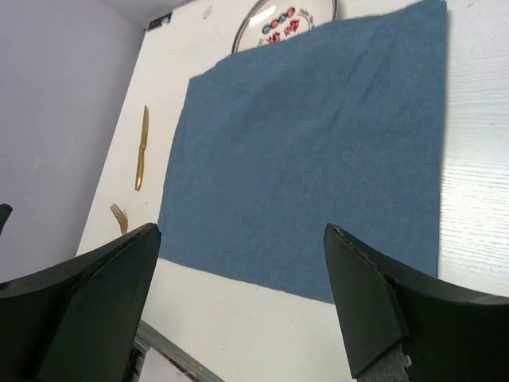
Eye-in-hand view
The distance separating the blue cloth at column 310, row 130 from the fingertips is 31.2 cm.
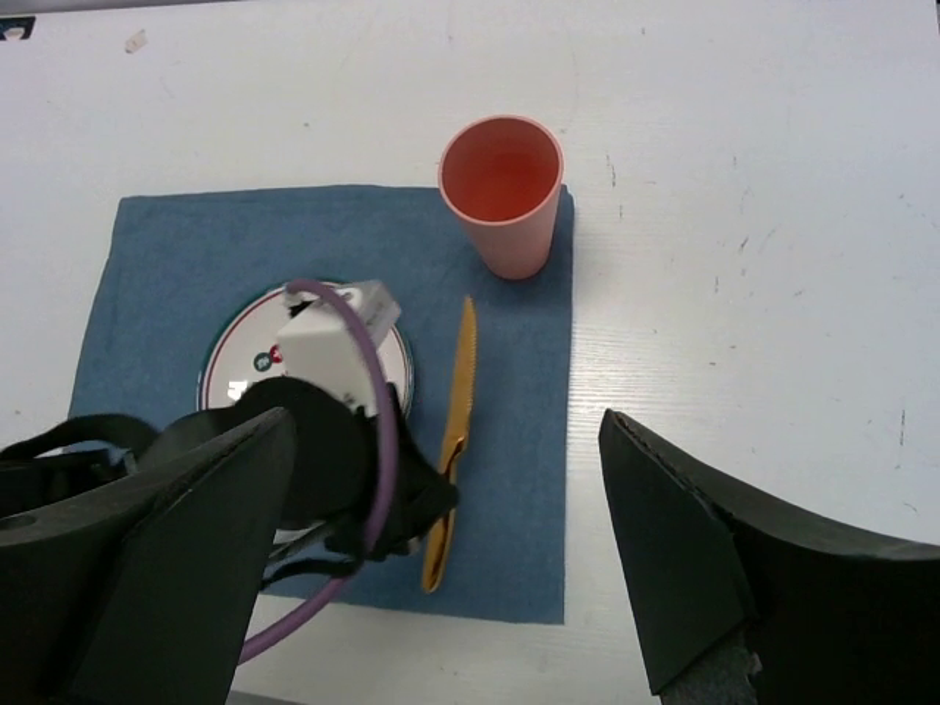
The distance separating the knife at column 464, row 363 from the fingertips is 28.6 cm.
